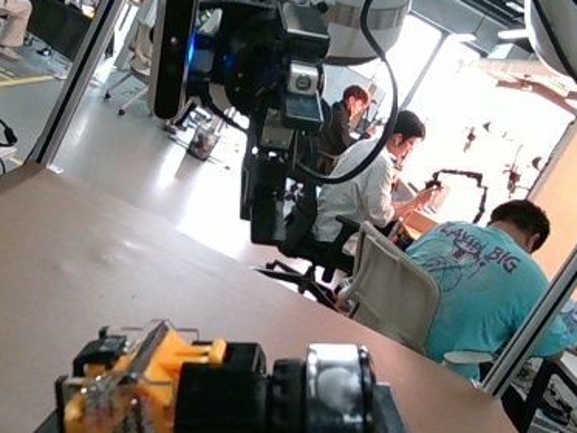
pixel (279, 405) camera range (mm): 146
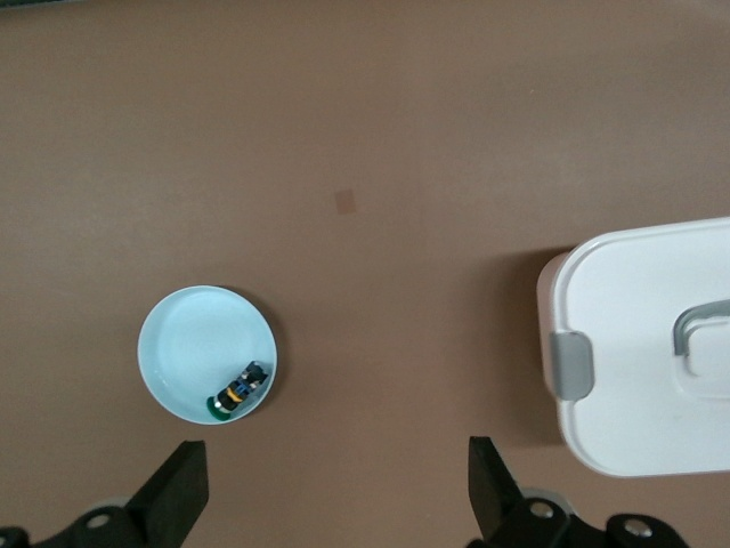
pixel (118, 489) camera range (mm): 616
